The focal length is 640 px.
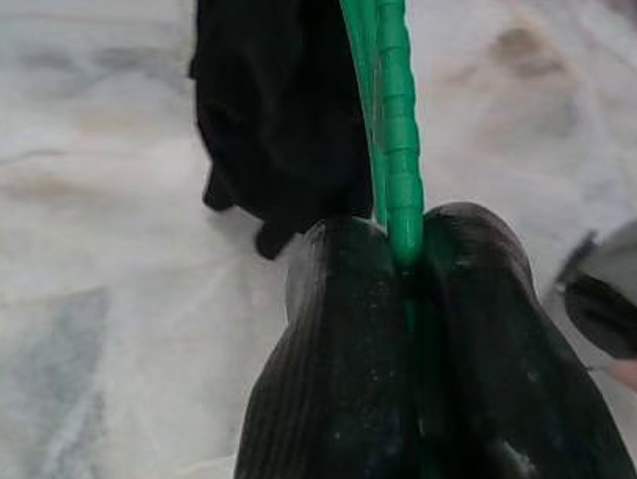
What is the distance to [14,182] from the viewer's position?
0.874m

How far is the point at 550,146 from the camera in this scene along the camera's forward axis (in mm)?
954

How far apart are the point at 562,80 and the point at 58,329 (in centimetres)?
83.4

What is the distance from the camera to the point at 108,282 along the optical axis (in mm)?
846

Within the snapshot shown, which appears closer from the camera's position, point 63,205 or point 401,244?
point 401,244

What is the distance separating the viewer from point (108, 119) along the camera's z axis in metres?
0.904

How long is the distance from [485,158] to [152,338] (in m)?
0.539

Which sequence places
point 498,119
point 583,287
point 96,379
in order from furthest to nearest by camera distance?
point 498,119 > point 96,379 > point 583,287

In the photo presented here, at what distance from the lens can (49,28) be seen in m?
0.930

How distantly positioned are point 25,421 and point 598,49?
1013mm

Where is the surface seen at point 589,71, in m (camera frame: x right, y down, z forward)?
(0.450, -0.279, 1.003)

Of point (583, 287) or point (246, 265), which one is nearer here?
point (583, 287)

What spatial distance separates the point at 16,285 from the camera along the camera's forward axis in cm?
83.6

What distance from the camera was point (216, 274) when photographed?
86.0 centimetres

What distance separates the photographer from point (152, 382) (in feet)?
2.676

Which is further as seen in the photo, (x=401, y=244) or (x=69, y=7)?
(x=69, y=7)

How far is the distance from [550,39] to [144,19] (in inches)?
25.66

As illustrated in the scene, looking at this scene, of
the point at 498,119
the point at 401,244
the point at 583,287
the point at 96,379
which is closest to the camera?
the point at 401,244

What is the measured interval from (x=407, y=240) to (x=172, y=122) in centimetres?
87.2

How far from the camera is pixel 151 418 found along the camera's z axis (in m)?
0.804

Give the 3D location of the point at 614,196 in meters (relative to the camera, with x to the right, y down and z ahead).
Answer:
(0.457, -0.066, 0.940)

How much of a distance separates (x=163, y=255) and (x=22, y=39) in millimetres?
387

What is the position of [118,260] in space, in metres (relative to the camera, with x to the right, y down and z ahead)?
(-0.264, 0.027, 0.855)
